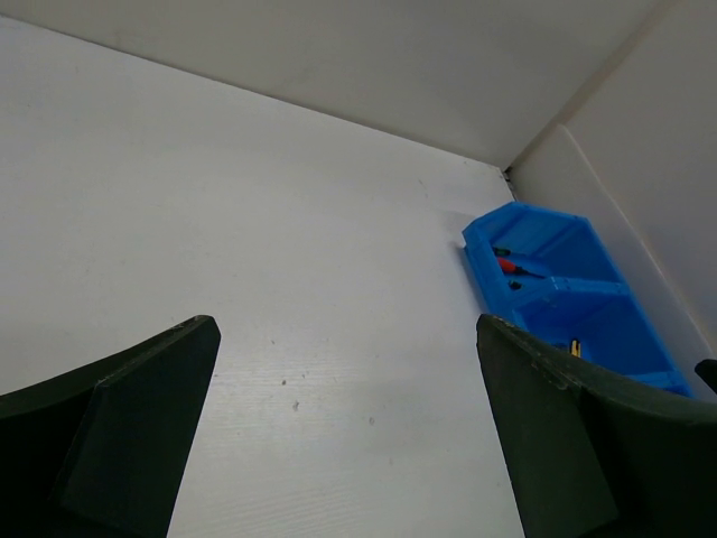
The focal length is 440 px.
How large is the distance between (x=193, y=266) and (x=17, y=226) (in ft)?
0.54

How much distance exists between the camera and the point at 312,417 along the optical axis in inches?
18.01

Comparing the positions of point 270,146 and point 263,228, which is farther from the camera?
point 270,146

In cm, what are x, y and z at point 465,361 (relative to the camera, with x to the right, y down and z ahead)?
(14.4, 11.9, 60.7)

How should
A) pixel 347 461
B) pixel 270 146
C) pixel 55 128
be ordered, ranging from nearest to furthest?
pixel 347 461 < pixel 55 128 < pixel 270 146

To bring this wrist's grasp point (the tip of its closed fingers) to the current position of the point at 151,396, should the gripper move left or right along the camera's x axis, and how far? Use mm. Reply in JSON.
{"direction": "left", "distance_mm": 45}

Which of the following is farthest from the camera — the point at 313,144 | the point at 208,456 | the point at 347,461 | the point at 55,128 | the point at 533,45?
the point at 533,45

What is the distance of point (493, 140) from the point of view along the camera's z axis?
36.48 inches

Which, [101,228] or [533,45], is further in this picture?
[533,45]

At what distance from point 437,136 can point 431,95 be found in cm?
10.2

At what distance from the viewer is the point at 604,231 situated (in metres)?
0.83

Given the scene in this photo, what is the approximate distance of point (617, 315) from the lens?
715mm

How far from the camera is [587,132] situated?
0.87 meters

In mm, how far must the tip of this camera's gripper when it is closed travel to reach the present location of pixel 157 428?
65

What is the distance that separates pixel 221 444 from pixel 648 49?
0.93 metres

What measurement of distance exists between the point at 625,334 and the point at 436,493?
1.433ft

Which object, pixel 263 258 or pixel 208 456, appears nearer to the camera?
pixel 208 456

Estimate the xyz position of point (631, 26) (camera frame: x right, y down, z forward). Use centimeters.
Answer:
(47.5, -43.9, 76.4)

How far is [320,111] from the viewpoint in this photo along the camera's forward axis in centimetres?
76.8

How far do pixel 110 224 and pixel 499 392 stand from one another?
0.46 metres

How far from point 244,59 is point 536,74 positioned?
52.2 cm

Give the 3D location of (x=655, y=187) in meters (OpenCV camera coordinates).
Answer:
(0.513, -0.153, 0.756)

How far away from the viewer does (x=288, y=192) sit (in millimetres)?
619

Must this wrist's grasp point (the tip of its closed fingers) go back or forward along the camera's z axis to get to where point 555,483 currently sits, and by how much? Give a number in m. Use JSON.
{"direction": "back", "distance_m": 0.057}

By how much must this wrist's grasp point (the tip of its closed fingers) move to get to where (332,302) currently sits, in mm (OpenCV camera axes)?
(-31, 17, 402)

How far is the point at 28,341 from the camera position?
37.1 centimetres

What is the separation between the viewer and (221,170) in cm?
58.1
